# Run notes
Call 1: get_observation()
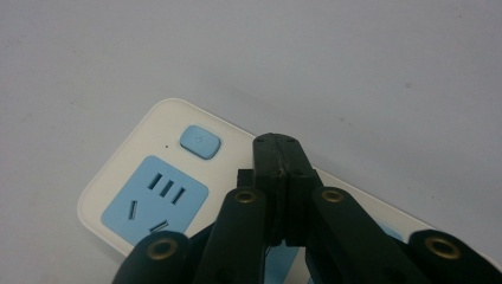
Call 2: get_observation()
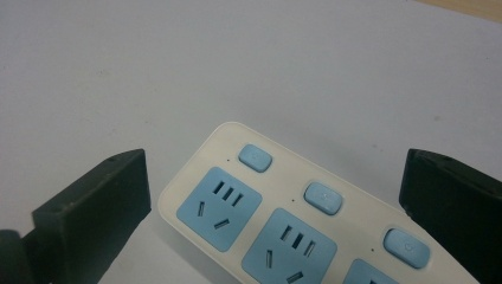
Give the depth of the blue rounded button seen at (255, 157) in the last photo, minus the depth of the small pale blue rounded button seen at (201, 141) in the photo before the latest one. 0.026 m
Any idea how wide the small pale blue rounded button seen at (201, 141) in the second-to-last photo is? 0.012 m
